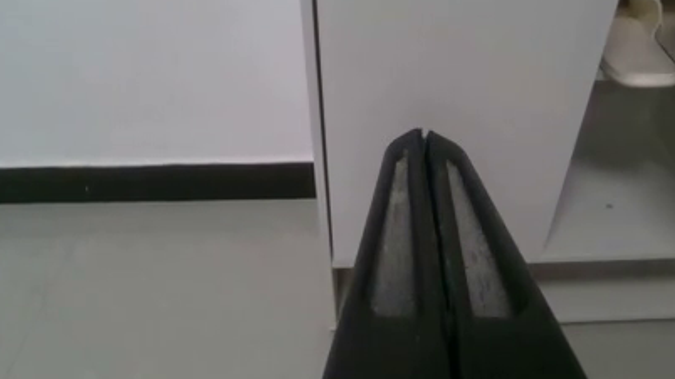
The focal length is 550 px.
From the lens, the spot at 83,57 is about 71 cm away.
The actual distance between the spot at 615,304 and the spot at 366,119 is close to 44 cm.
The camera sees the spot at 14,207 at a depth of 87 cm.
The camera is separated from the spot at 193,49 by 70 cm.
Out of the spot at 366,119 and the spot at 94,301, closest to the camera is the spot at 366,119.
